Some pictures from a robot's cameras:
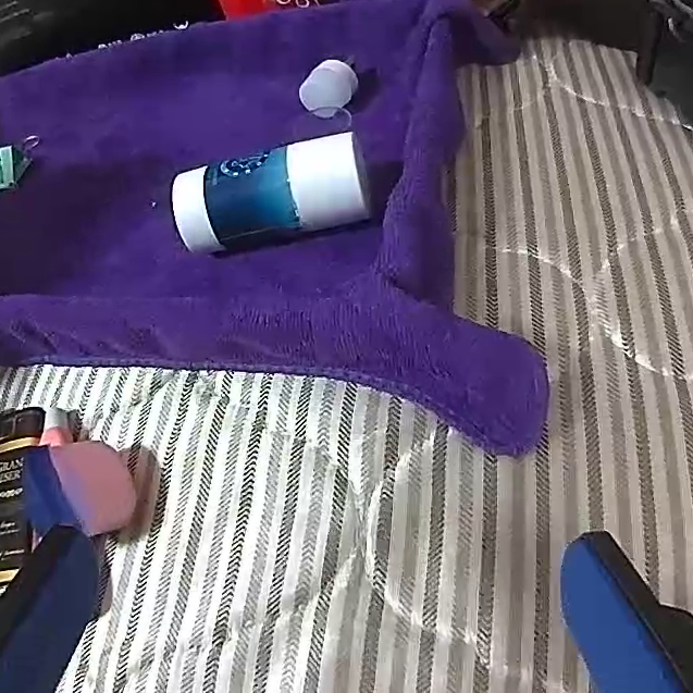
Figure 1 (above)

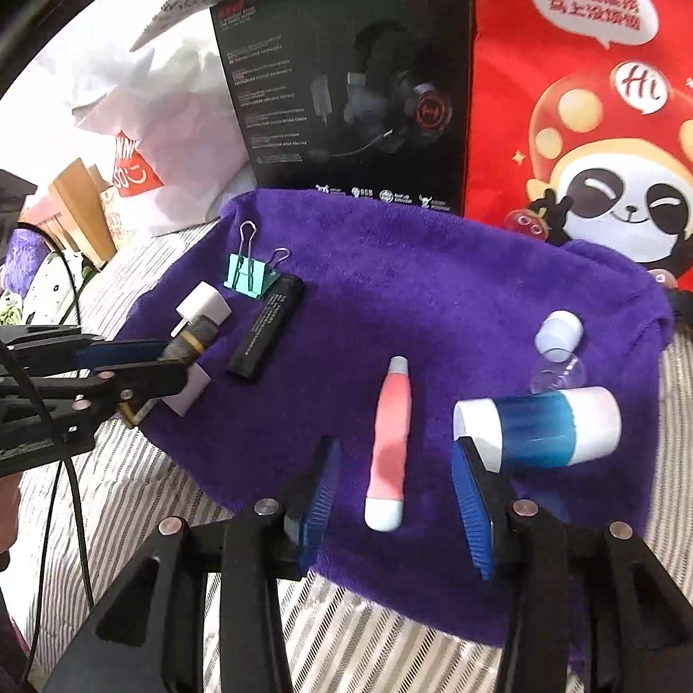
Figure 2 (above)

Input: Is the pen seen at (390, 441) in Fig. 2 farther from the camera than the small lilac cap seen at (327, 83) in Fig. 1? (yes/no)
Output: No.
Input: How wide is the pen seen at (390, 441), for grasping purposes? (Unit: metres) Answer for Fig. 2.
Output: 0.016 m.
